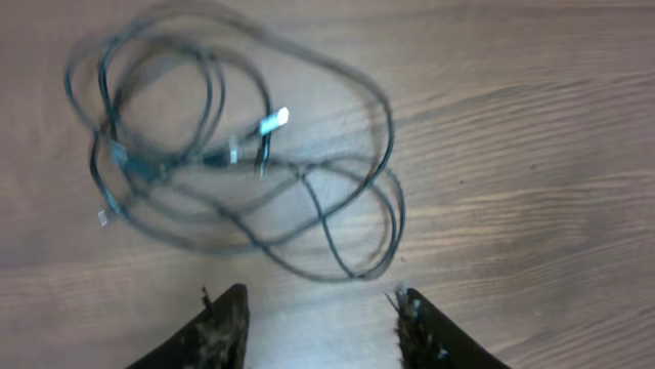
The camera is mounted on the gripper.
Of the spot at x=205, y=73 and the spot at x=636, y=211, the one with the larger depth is the spot at x=636, y=211.
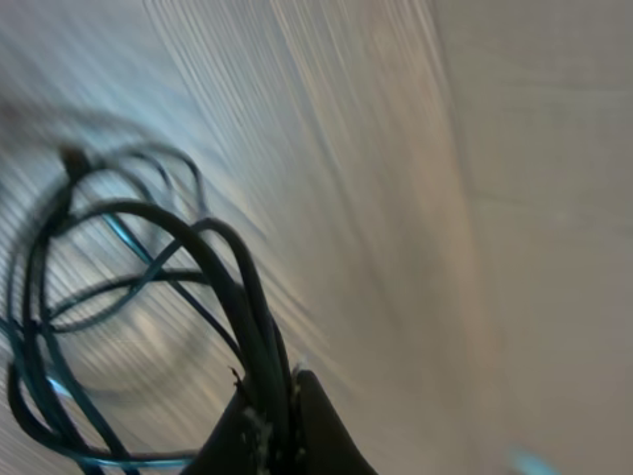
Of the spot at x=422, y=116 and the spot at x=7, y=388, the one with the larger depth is the spot at x=422, y=116.
